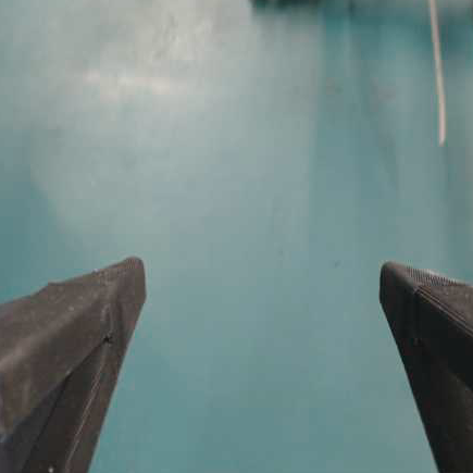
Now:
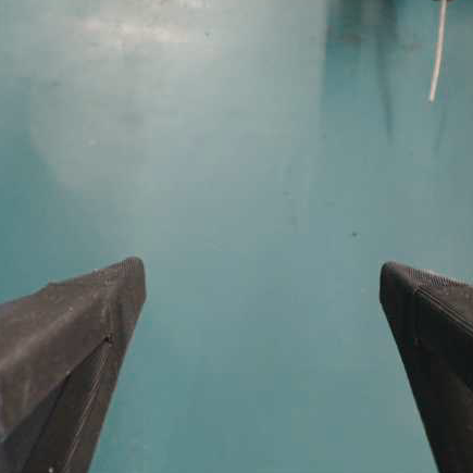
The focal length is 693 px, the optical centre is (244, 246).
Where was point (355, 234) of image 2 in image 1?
[341, 264]
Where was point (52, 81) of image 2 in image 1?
[54, 127]
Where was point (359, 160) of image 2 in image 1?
[343, 197]
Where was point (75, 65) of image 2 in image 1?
[76, 113]
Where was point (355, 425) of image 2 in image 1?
[346, 441]
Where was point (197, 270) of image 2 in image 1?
[193, 298]
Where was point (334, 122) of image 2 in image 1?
[319, 163]
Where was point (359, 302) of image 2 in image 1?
[347, 327]
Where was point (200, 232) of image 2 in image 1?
[195, 263]
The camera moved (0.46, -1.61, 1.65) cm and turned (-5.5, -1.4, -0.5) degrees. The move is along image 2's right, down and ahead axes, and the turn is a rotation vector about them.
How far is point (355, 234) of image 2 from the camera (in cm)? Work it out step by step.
Match in image 1: (341, 264)
Lens distortion: small
With the camera's turn undone = (341, 264) rotated by (5.5, 1.4, 0.5) degrees = (359, 198)
Parallax in y = 198 - 234 = -36 px
Pixels from centre = 198 - 246 = -48 px
Depth = (focal length * move down - pixels from centre * move ahead) / parallax = (693 * (-1.61) - (-48) * 1.65) / (-36) = (-1115.73 - (-79.2)) / (-36) = -1036.53 / (-36) = 28.8 cm
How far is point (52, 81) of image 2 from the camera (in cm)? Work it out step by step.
Match in image 1: (54, 127)
Lens distortion: small
With the camera's turn undone = (54, 127) rotated by (5.5, 1.4, 0.5) degrees = (70, 57)
Parallax in y = 57 - 81 = -24 px
Pixels from centre = 57 - 246 = -189 px
Depth = (focal length * move down - pixels from centre * move ahead) / parallax = (693 * (-1.61) - (-189) * 1.65) / (-24) = (-1115.73 - (-311.85)) / (-24) = -803.88 / (-24) = 33.5 cm
